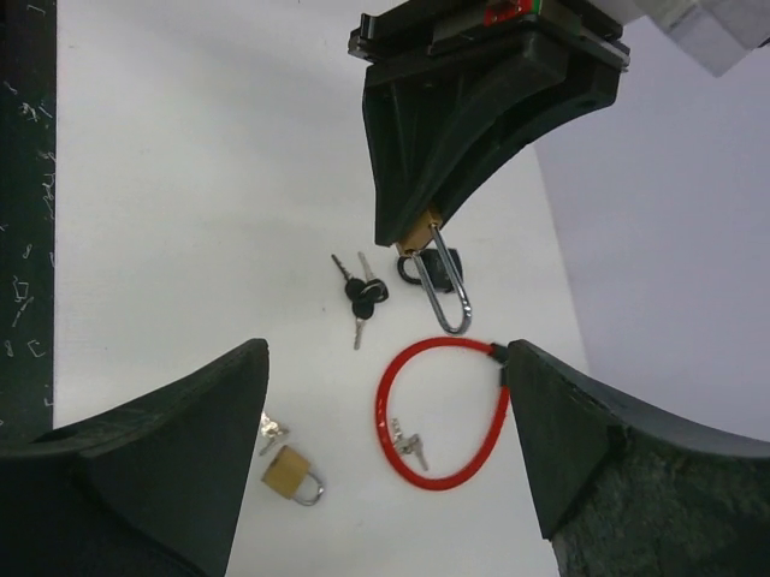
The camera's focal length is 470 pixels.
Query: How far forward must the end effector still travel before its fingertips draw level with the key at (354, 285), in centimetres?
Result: 26.0 centimetres.
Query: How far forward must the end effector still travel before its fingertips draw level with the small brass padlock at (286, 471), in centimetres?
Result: 6.6 centimetres.
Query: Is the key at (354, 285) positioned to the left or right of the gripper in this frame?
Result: Pretty sure it's left.
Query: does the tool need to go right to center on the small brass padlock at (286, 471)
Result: no
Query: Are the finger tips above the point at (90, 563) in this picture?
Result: Yes.
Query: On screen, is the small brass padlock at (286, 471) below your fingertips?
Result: Yes.
